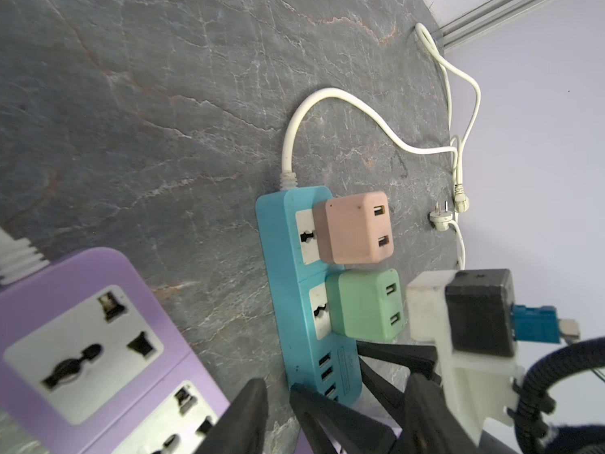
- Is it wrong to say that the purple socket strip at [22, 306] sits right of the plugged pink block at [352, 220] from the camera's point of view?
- yes
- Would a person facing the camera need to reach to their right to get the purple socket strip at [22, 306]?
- yes
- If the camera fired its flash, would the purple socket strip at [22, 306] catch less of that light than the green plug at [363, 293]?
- no
